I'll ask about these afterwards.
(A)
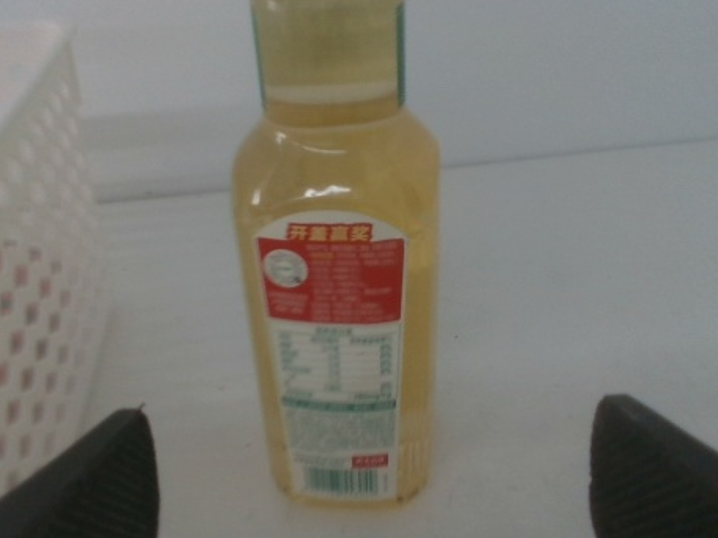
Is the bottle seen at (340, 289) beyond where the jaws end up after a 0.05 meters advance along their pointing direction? yes
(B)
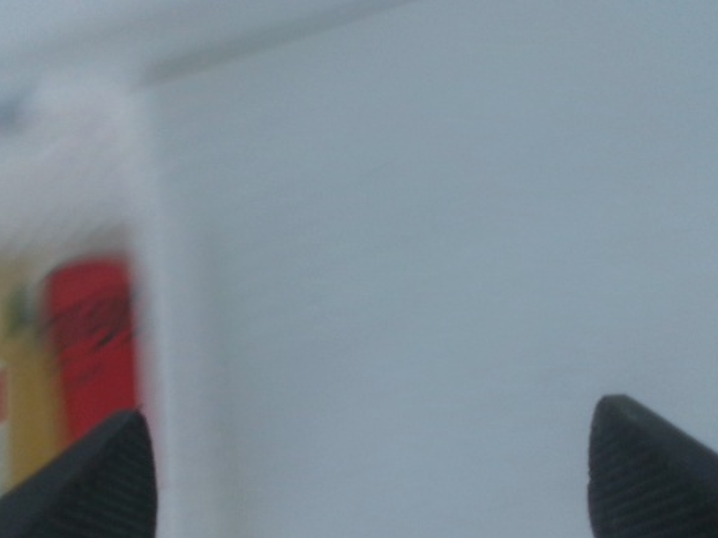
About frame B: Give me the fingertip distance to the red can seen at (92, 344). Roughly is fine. The gap is 0.32 meters.
